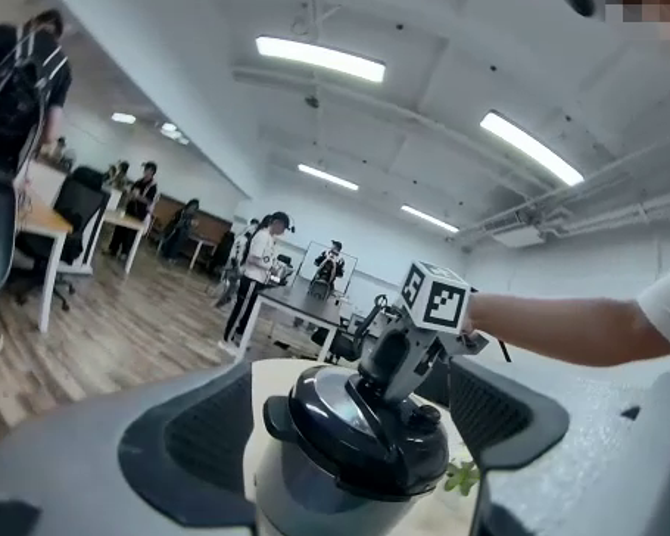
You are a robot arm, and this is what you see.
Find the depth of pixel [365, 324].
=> About 248.4 centimeters from the camera.
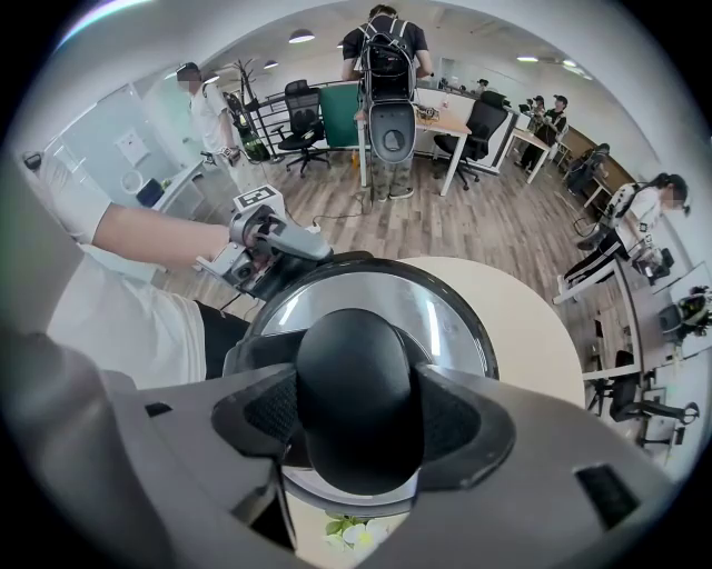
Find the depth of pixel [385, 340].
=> About 8.8 centimeters from the camera.
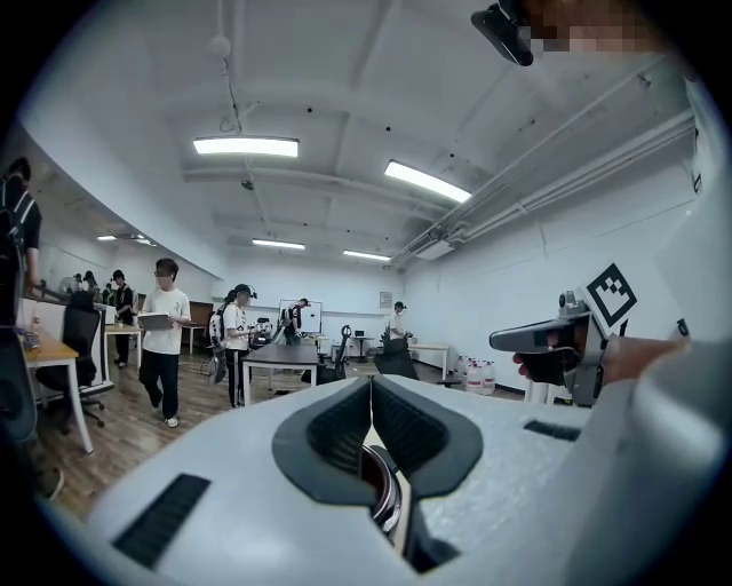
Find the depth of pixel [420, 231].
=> About 417.1 centimeters from the camera.
